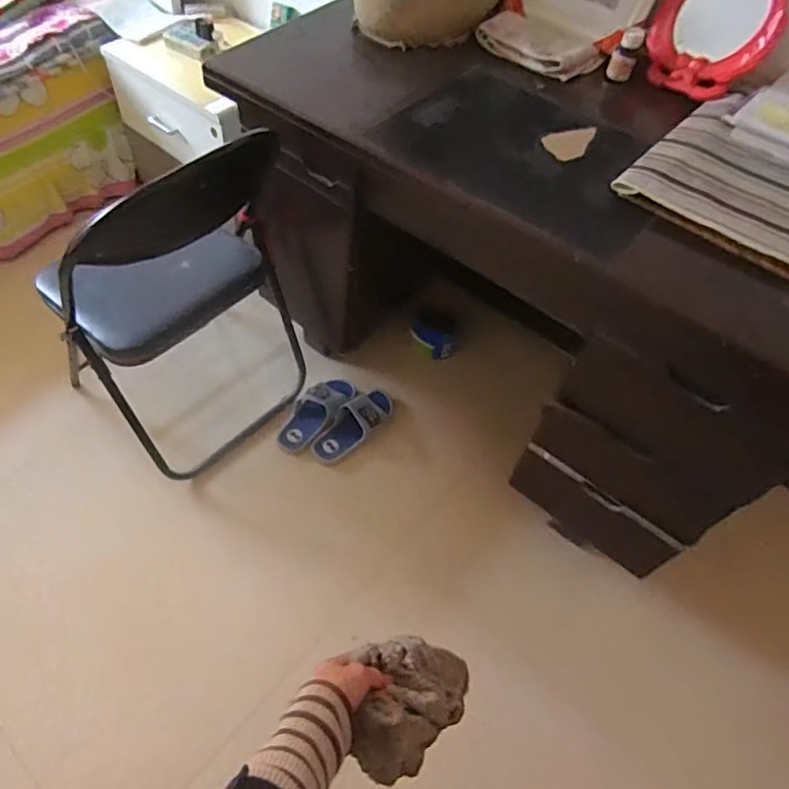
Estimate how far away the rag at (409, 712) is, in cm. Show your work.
Edges: (409, 636), (409, 779)
Physical span across the view ≈ 14.1 cm
Apparent span = 779 - 636 = 143 px
Focal length ≈ 580 px
Depth = focal length × physical span / apparent span = 580 × 14.1 / 143 = 57.2 cm
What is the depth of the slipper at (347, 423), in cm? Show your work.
Edges: (318, 460), (385, 394)
Physical span across the view ≈ 24.4 cm
Apparent span = √((385 - 318)² + (460 - 394)²) = 94 px
Depth = focal length × physical span / apparent span = 580 × 24.4 / 94 = 150.6 cm
